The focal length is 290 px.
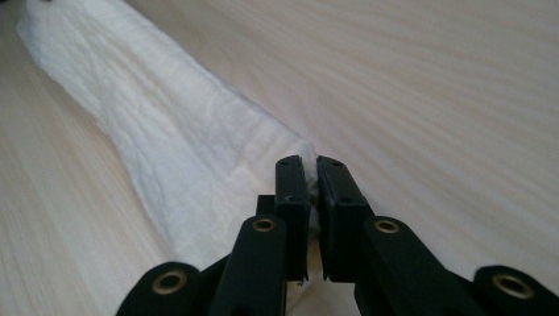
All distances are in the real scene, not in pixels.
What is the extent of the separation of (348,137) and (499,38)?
13.8 cm

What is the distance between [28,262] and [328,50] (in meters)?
0.23

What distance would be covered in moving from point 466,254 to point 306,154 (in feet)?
0.29

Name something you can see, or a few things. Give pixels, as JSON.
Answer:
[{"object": "cloth", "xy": [164, 119]}]

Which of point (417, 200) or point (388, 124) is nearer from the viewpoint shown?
point (417, 200)

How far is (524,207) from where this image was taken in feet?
0.47

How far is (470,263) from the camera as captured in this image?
13.2cm

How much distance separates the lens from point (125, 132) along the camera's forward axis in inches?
6.80

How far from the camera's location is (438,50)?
0.659ft

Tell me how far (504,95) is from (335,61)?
0.11 m

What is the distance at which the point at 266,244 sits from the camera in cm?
6.3

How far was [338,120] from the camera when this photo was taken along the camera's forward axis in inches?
7.02

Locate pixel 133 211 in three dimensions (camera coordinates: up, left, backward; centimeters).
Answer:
(-3.0, 8.1, -16.0)

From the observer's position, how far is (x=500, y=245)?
13.4 centimetres

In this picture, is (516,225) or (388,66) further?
(388,66)

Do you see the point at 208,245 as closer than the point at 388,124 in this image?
Yes

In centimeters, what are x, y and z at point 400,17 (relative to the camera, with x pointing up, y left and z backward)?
(11.0, -9.5, -22.2)

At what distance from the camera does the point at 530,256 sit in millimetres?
131
